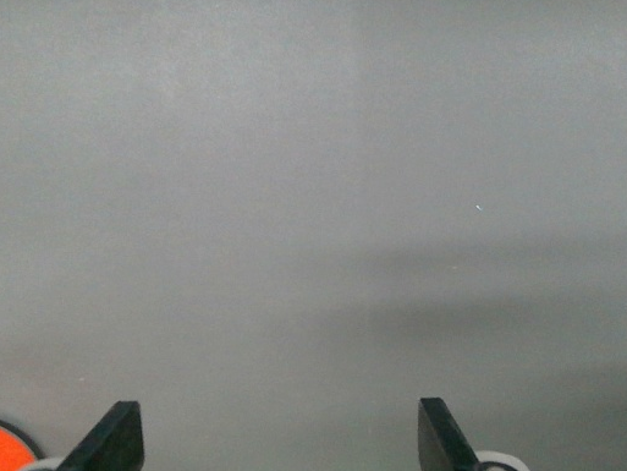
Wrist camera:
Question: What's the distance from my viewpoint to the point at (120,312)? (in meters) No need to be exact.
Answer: Around 0.58 m.

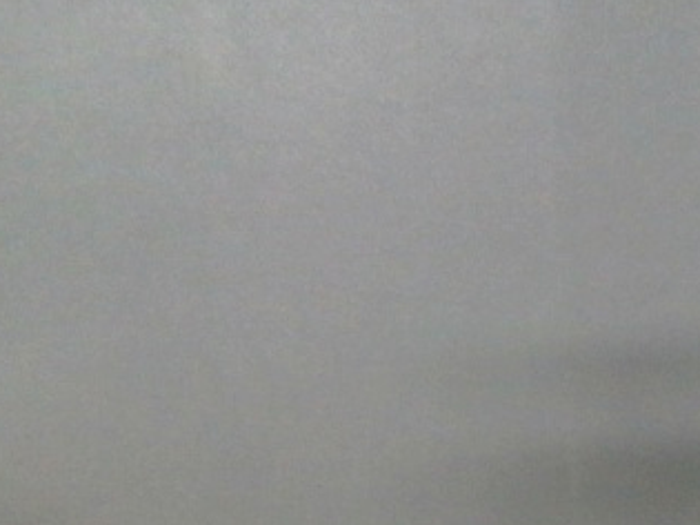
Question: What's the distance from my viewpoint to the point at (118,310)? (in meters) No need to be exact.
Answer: Around 0.59 m.

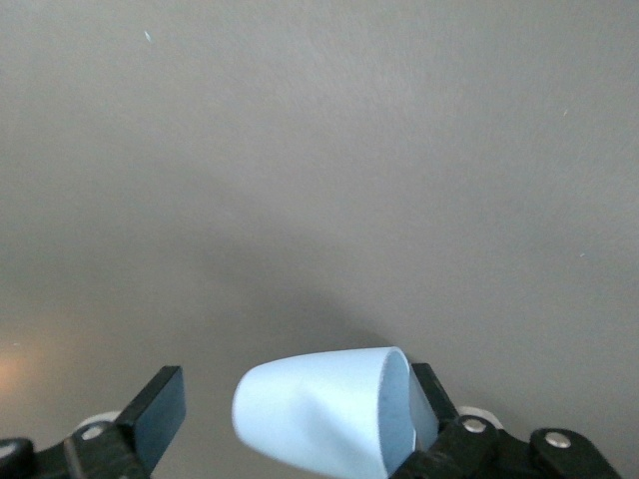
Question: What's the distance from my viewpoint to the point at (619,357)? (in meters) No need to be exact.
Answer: Around 0.22 m.

